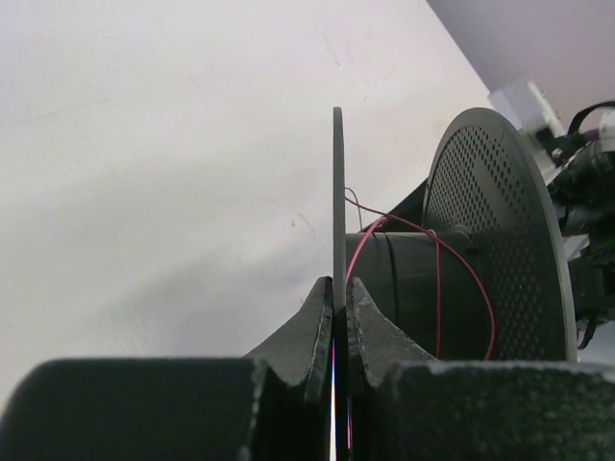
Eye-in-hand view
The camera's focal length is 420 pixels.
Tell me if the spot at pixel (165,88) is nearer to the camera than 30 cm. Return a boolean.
False
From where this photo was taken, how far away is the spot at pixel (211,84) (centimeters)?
Approx. 52.3 cm.
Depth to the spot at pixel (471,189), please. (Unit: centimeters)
Approx. 17.8 cm.
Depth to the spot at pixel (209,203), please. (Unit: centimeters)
Approx. 46.6 cm.
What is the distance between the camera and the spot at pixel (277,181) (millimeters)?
Approx. 509 mm.
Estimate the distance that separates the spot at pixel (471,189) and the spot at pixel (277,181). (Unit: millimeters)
Approx. 350 mm.
